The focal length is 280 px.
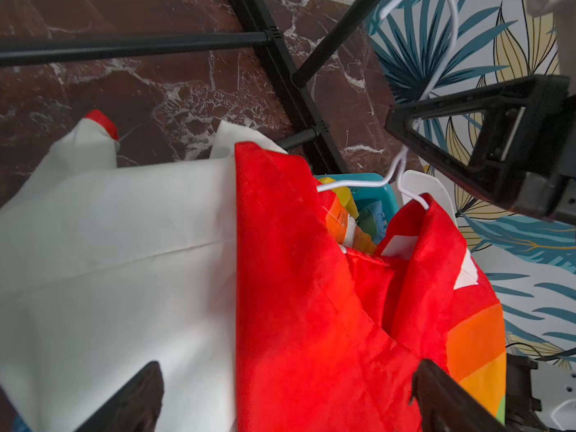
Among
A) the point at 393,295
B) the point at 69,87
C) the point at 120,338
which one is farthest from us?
the point at 69,87

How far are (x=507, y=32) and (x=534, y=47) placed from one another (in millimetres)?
56

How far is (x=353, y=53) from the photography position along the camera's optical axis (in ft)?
2.057

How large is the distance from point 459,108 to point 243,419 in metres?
0.204

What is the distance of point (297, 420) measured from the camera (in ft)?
0.485

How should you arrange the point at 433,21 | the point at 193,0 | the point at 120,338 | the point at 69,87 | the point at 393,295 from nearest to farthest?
the point at 120,338, the point at 393,295, the point at 69,87, the point at 193,0, the point at 433,21

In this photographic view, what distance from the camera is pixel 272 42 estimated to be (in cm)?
43.4

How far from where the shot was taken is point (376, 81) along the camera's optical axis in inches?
25.58

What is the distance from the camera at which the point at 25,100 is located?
269mm

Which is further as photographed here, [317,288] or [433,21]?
[433,21]

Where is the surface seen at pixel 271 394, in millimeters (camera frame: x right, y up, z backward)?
(-9, -87, -144)

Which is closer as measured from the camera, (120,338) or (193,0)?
(120,338)

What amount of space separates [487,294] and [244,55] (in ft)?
1.437

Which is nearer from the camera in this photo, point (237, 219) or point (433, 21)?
point (237, 219)

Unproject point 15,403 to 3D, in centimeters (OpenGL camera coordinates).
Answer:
(-13.0, -8.4, -13.3)

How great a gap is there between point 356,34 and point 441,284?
0.640 meters

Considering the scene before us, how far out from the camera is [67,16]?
30.9 centimetres

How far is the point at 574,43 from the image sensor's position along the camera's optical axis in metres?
0.148

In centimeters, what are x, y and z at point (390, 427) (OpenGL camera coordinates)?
(6.1, -11.8, -16.6)

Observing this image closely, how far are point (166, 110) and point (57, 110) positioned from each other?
0.351 feet

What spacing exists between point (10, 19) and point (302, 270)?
1.248 ft

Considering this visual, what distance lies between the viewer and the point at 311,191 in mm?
180

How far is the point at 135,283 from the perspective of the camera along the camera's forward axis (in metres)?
0.147
